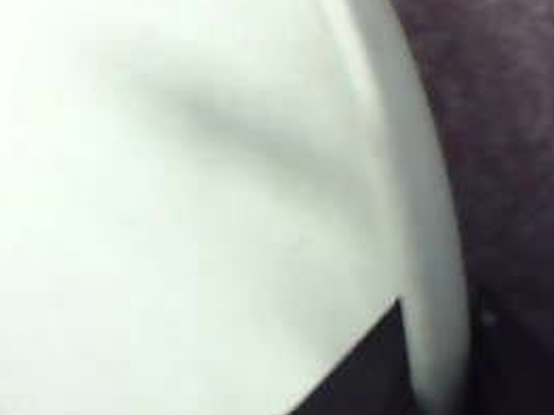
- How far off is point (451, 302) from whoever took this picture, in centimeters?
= 10.8
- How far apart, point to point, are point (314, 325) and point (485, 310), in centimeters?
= 4.1
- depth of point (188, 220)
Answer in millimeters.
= 175
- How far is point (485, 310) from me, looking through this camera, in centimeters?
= 12.0
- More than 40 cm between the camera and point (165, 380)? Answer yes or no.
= no
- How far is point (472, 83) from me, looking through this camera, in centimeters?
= 13.7
